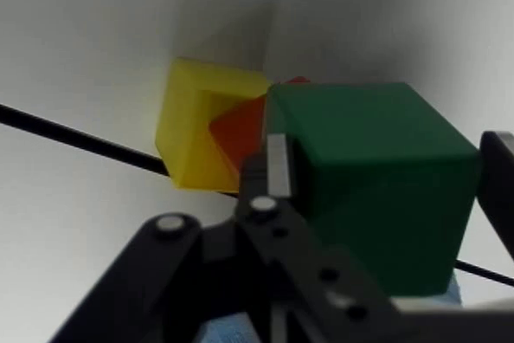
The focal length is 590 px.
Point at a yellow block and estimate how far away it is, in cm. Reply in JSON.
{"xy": [208, 87], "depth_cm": 26.6}
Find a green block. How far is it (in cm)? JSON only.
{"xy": [389, 182], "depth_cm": 15.6}
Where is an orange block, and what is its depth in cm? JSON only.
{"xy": [235, 128], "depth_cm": 25.4}
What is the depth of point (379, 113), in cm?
18.1
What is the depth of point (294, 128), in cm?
17.2
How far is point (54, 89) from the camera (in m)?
0.287
